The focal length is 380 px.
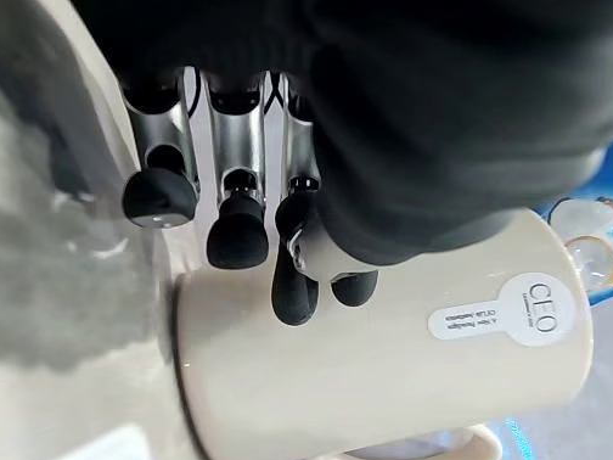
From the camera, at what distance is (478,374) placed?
0.138 m

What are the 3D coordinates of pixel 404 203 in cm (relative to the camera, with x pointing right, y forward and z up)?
(1.6, 6.3, 0.4)

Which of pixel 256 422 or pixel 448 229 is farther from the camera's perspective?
pixel 256 422

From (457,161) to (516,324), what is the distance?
111mm

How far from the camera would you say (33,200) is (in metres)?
0.081

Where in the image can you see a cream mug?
[386, 375]

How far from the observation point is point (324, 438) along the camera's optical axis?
0.139m

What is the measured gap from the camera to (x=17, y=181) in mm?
77

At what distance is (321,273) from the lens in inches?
4.24

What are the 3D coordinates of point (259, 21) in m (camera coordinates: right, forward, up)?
(-0.007, 0.062, 0.032)

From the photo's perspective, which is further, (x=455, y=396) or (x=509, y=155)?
(x=455, y=396)

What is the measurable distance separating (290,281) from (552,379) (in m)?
0.107

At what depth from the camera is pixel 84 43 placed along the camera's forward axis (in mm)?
134

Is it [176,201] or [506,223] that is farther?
[176,201]

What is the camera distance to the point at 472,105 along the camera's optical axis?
4.9cm

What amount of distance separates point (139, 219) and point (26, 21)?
54 millimetres

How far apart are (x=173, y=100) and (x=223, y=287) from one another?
0.071 m

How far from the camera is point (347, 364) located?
13.7 centimetres
